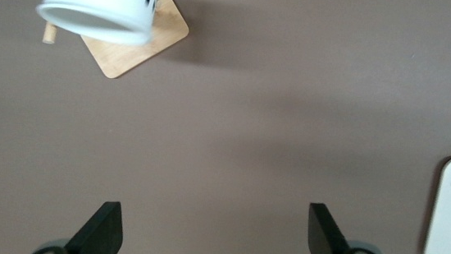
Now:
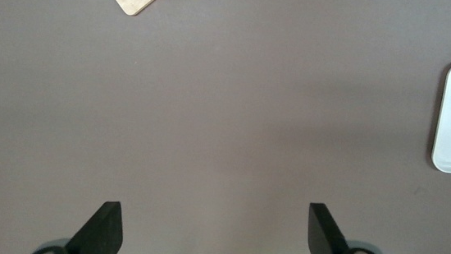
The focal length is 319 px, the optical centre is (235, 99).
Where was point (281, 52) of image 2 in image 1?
[276, 132]
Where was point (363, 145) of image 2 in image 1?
[355, 236]
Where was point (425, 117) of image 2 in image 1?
[419, 210]
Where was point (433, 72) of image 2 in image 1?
[428, 165]
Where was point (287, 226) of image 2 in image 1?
out of view
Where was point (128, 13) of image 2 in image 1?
[108, 76]
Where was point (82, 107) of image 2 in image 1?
[39, 177]
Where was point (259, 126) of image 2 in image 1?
[245, 210]
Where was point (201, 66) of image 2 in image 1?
[186, 140]
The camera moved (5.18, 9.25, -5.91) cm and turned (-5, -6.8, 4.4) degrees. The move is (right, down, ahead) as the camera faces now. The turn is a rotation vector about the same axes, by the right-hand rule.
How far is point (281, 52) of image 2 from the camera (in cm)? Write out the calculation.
In image 1: (276, 132)
Lens distortion: small
With the camera's turn undone = (276, 132) rotated by (5, 6.8, -4.4) degrees = (316, 100)
Disparity in y = 100 - 52 = 48 px
Pixels from centre = 100 - 99 = 1 px
Depth = (focal length * move down - pixels from centre * move ahead) / disparity = (319 * 9.25 - 1 * (-5.91)) / 48 = (2950.75 - (-5.91)) / 48 = 2956.66 / 48 = 61.6 cm
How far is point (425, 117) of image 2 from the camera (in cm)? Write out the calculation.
In image 1: (419, 210)
Lens distortion: small
With the camera's turn undone = (419, 210) rotated by (5, 6.8, -4.4) degrees = (475, 171)
Disparity in y = 171 - 117 = 54 px
Pixels from centre = 171 - 99 = 72 px
Depth = (focal length * move down - pixels from centre * move ahead) / disparity = (319 * 9.25 - 72 * (-5.91)) / 54 = (2950.75 - (-425.52)) / 54 = 3376.27 / 54 = 62.5 cm
